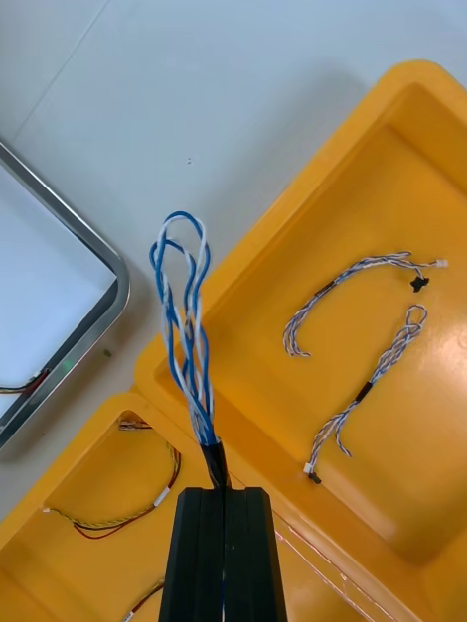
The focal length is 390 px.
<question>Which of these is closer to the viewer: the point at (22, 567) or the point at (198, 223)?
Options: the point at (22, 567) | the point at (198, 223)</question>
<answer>the point at (198, 223)</answer>
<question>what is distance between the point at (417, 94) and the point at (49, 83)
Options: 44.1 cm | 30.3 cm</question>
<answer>30.3 cm</answer>
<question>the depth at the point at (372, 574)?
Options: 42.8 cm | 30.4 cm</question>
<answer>30.4 cm</answer>
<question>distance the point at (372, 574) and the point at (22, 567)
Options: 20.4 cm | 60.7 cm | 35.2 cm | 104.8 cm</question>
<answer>35.2 cm</answer>
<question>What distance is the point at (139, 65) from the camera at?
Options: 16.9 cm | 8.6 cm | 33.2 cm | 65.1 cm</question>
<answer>33.2 cm</answer>
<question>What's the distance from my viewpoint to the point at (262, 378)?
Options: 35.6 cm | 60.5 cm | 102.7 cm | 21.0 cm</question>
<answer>35.6 cm</answer>
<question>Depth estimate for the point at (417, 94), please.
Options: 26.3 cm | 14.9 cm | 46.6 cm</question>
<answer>26.3 cm</answer>
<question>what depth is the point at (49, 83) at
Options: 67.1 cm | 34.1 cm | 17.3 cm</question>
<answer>34.1 cm</answer>
